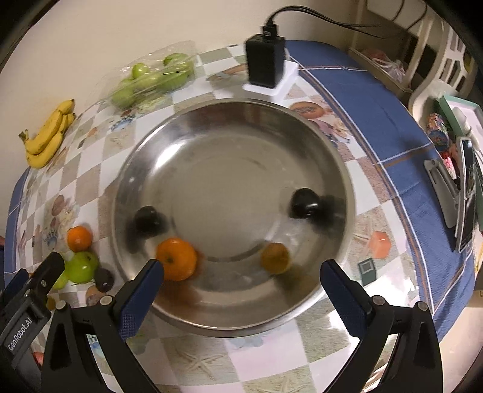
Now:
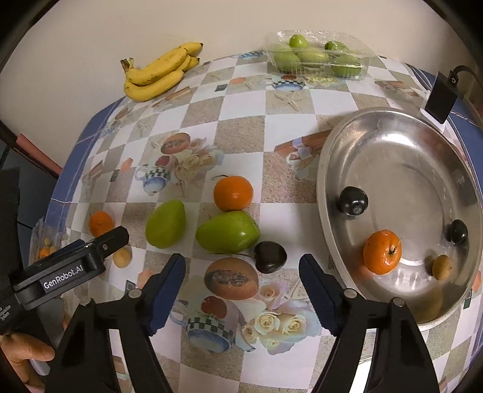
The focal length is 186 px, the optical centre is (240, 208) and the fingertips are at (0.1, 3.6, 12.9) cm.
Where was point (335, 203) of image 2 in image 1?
[136, 226]
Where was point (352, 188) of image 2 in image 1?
[142, 208]
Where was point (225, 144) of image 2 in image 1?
[80, 198]
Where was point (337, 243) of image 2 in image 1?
[130, 262]
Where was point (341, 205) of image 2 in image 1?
[138, 226]
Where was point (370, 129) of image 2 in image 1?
[172, 139]
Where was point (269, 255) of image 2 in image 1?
[100, 279]
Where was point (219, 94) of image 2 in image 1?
[79, 151]
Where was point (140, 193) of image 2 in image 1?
[47, 252]
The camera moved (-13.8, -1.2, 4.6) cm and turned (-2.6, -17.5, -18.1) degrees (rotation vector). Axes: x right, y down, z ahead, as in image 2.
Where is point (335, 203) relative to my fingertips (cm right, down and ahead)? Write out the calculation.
In image 1: (136, 226)
Lens distortion: too large to triangulate
Estimated depth ≈ 14.9 cm
Right of the camera ≈ 8.4 cm
Down from the camera ≈ -0.4 cm
Offset = (right, down, depth) - fingertips = (8.4, -0.4, 14.9) - (0.1, 3.6, 12.9) = (8.3, -4.0, 2.0) cm
Would the fingertips close on that exact spot? no
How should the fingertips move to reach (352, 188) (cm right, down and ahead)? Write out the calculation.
In image 1: (142, 208)
Lens distortion: too large to triangulate
Estimated depth ≈ 14.3 cm
Right of the camera ≈ 9.9 cm
Down from the camera ≈ -1.8 cm
Offset = (right, down, depth) - fingertips = (9.9, -1.8, 14.3) - (0.1, 3.6, 12.9) = (9.8, -5.4, 1.4) cm
Would the fingertips close on that exact spot? no
